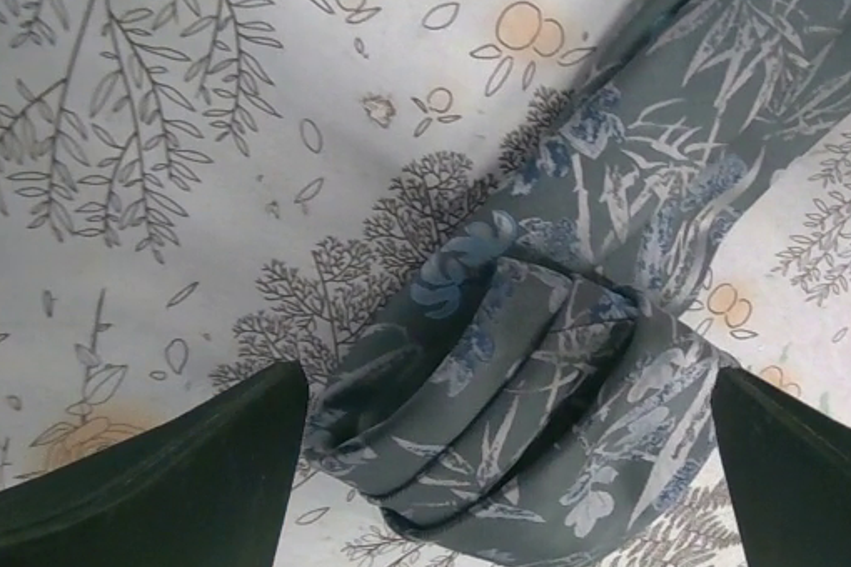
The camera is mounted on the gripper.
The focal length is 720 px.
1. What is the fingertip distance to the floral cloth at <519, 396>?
Approximately 5 mm
